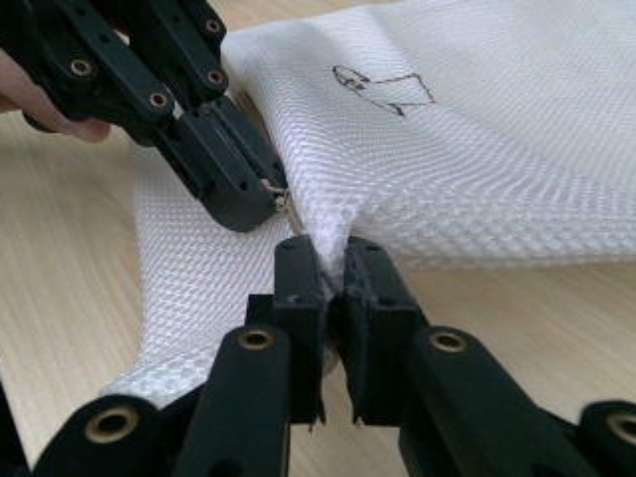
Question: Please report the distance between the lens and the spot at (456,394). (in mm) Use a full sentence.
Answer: The camera depth at the spot at (456,394) is 58 millimetres.

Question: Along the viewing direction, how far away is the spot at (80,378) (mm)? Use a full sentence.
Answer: The estimated depth of the spot at (80,378) from the camera is 172 millimetres.

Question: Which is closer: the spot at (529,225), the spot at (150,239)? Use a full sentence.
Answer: Between the spot at (529,225) and the spot at (150,239), the lens is nearest to the spot at (529,225).

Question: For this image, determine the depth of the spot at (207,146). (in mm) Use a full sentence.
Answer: The estimated depth of the spot at (207,146) from the camera is 133 millimetres.

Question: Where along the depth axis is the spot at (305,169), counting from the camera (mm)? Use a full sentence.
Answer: Along the camera's viewing axis, the spot at (305,169) is 134 millimetres out.

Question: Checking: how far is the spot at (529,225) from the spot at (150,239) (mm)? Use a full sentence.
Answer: Measured in 3D, the distance from the spot at (529,225) to the spot at (150,239) is 150 millimetres.

